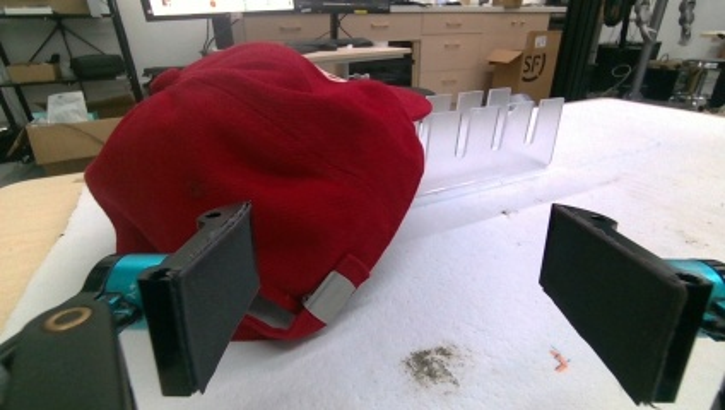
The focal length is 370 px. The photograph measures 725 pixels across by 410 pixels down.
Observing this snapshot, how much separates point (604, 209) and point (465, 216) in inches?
4.29

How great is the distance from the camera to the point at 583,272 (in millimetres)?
84

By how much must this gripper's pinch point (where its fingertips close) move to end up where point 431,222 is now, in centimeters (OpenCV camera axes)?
(4.1, 0.6, 15.7)

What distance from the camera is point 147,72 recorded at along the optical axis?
247.2 centimetres

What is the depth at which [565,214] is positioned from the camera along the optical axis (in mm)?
92

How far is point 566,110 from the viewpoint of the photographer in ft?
1.88

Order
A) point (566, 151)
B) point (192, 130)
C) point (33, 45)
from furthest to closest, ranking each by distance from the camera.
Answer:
point (33, 45)
point (566, 151)
point (192, 130)

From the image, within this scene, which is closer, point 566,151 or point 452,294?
point 452,294

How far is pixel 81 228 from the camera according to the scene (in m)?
0.27

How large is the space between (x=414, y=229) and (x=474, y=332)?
98 millimetres

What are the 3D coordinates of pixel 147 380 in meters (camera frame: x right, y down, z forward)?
(-0.091, 0.074, 0.156)

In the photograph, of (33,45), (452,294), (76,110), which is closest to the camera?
(452,294)

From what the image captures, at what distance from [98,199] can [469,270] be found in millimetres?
198

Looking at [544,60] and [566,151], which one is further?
[544,60]

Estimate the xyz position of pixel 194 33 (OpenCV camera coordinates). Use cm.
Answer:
(-122.3, -124.8, 267.5)

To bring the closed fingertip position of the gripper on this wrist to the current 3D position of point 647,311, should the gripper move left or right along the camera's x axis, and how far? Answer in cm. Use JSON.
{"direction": "right", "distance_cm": 4.2}

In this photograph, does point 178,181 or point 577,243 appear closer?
point 577,243

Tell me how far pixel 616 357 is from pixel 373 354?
10.9cm

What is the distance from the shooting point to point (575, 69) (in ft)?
4.46

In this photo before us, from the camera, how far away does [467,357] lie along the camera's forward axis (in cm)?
16.3

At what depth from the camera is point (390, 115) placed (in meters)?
0.19

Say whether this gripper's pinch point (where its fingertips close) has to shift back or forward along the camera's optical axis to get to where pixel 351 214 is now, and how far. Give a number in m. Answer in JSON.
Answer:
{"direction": "forward", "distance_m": 0.052}

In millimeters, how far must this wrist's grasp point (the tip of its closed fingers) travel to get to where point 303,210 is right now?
55

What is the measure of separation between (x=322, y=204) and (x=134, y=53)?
310.0cm

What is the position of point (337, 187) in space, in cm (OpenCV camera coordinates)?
(-1.1, -0.8, 16.5)

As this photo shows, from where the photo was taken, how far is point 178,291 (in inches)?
2.49

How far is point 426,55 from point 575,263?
307.4cm
